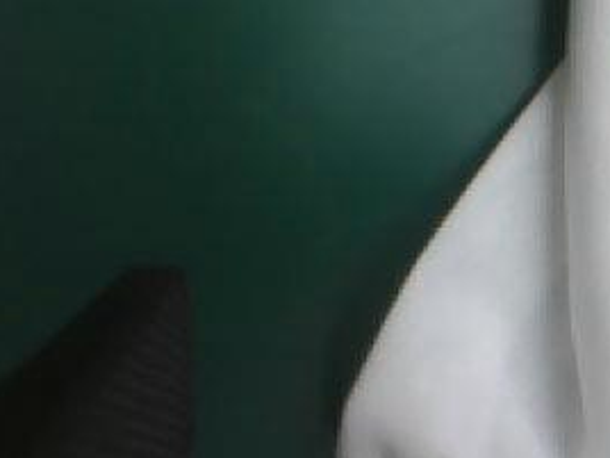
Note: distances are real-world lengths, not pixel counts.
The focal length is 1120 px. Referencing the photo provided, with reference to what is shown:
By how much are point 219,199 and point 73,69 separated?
0.03 metres

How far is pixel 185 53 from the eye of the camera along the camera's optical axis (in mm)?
186

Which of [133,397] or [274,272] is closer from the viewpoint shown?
[133,397]

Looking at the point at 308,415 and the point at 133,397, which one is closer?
the point at 133,397

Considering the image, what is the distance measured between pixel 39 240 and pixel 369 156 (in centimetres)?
5.5

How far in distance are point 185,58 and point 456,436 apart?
0.255 ft

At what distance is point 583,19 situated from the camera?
182 millimetres

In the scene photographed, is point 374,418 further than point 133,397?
Yes

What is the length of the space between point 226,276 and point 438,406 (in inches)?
1.64

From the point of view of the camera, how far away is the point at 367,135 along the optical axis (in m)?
0.19

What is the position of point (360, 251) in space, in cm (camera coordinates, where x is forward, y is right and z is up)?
(19.3, 0.9, -0.4)

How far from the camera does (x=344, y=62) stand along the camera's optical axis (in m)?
0.19

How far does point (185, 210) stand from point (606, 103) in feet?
0.24

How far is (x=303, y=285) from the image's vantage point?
0.634 feet

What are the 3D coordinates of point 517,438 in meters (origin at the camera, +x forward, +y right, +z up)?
(0.196, 0.036, -0.035)

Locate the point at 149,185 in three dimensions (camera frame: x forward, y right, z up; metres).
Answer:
(0.189, -0.025, 0.007)

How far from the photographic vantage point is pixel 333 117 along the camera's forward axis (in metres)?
0.19

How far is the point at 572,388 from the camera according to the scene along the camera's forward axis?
195 mm

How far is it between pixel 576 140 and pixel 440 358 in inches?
1.71

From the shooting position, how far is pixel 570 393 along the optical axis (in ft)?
0.64

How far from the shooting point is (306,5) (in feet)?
0.61
